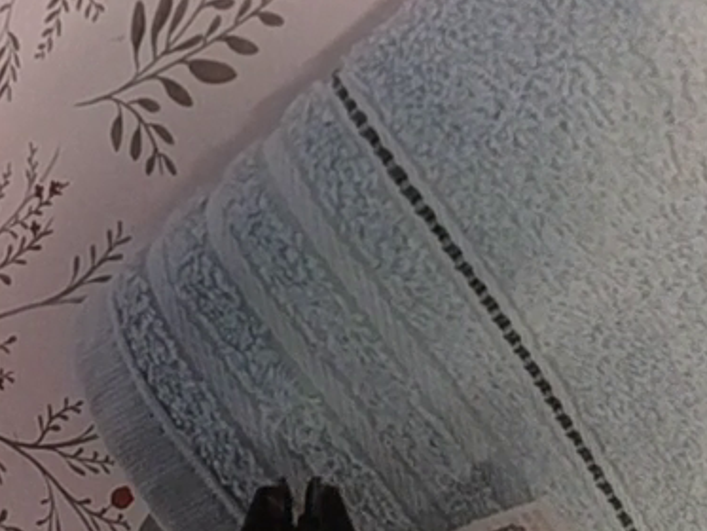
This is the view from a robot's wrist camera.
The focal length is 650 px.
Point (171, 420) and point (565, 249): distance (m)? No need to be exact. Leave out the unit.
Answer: 0.09
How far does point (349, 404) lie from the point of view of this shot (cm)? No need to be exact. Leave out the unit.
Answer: 12
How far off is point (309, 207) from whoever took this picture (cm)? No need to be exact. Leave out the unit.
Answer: 12
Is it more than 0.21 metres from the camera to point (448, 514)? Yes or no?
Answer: no
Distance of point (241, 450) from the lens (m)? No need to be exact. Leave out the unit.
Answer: 0.13
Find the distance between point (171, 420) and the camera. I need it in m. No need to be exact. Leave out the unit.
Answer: 0.14
